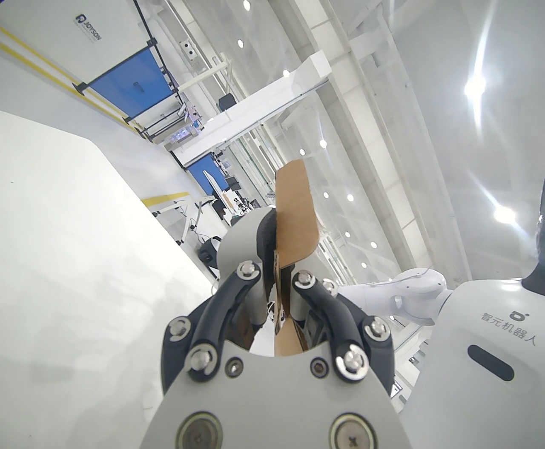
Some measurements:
Estimate the camera's range to the surface at x=289, y=149. About 622 cm
Who is nearer to the camera, the surface at x=55, y=168 or the surface at x=174, y=52? The surface at x=55, y=168
The surface at x=117, y=114 vs the surface at x=291, y=44: is the first one farther from the camera? (Y/N) N
Let me check the distance from the surface at x=55, y=168 to the surface at x=117, y=114. About 390 cm
Taking the surface at x=93, y=173 as the closer one, how much farther is the surface at x=140, y=89? About 240 cm
